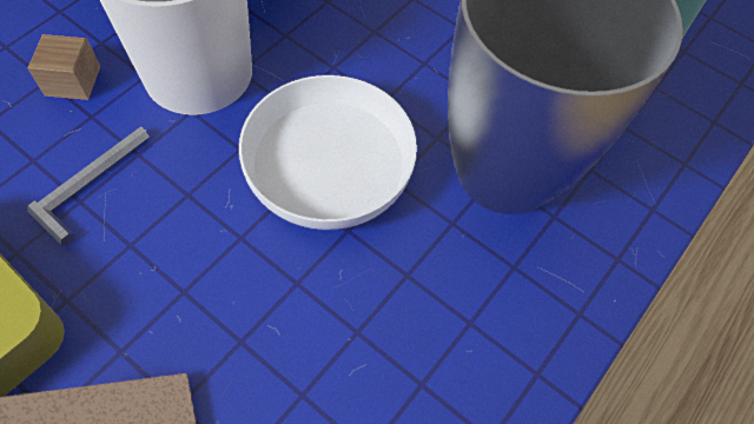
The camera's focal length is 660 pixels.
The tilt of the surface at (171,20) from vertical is 3 deg.
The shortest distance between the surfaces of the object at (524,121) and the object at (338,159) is 0.02 m.
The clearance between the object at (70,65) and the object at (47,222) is 0.04 m.
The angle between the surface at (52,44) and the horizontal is 0 deg.
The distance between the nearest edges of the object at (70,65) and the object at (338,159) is 0.10 m.
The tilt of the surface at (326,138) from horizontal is 0 deg.
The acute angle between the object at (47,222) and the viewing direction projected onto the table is 37 deg.
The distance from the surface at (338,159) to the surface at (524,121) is 0.13 m.
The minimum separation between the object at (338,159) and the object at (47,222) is 0.06 m.
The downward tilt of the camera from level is 61 deg.
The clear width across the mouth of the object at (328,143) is 0.09 m.
